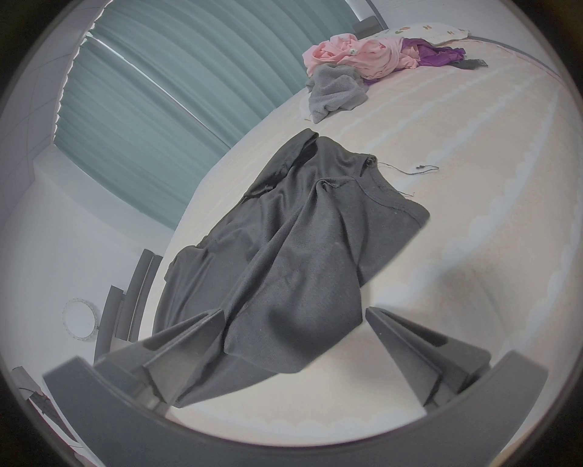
Q1. Give me the depth of point column 233, row 191.
A1. 40.8 centimeters

Q2. Relative to the camera, is point column 416, row 203 nearer than point column 241, row 140?
A2. yep

Q3. Tell me how far into the scene point column 325, row 249 sits, measured from the camera.
A3. 12.1 centimeters

